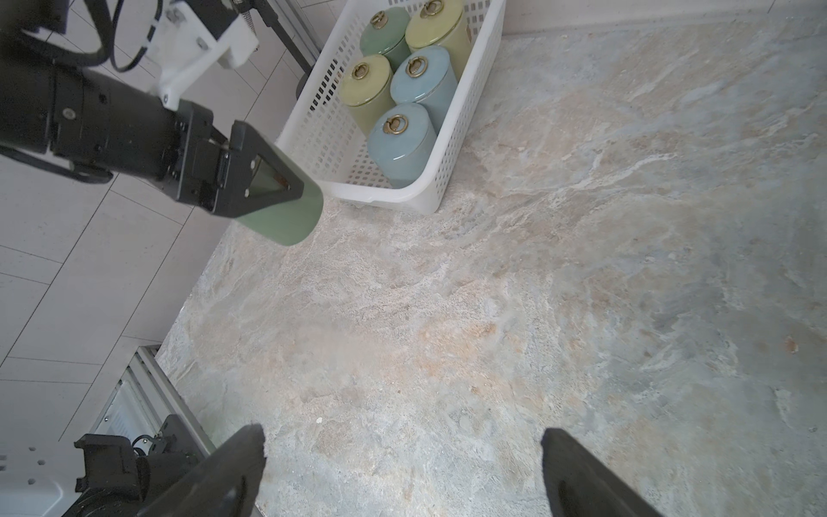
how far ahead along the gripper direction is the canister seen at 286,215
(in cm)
23 centimetres

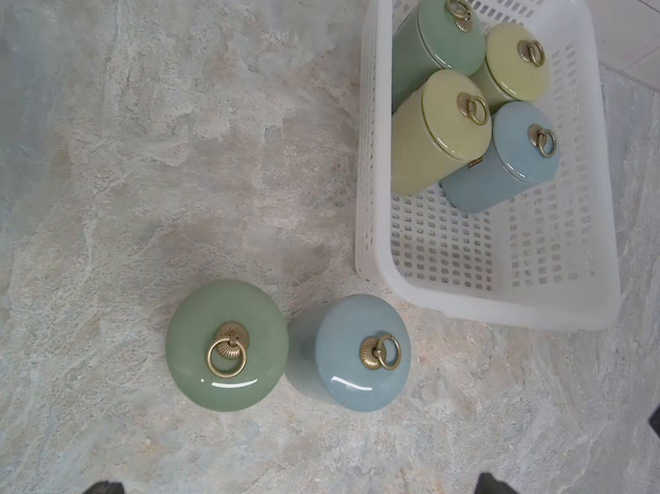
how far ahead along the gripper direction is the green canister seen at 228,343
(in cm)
12 centimetres

